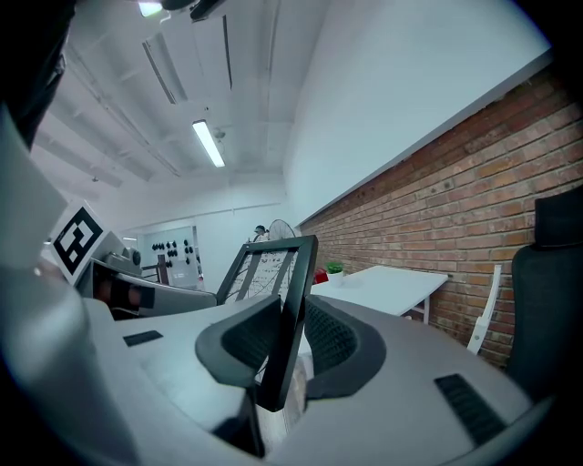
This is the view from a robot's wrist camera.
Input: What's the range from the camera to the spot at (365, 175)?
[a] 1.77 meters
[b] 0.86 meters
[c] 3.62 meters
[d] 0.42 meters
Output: b
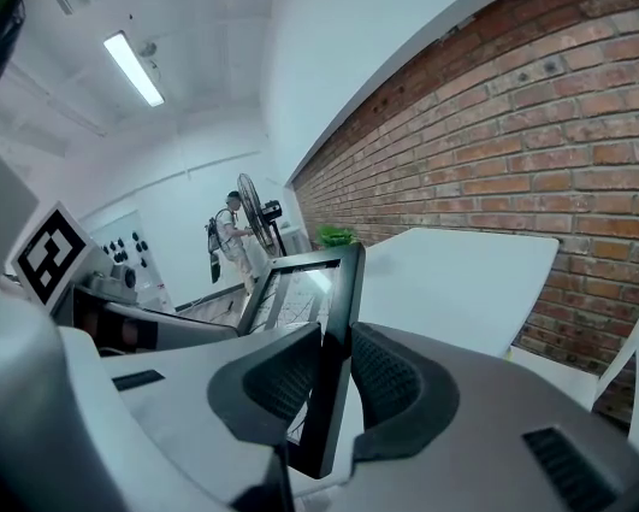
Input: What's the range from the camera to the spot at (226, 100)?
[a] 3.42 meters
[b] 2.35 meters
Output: b
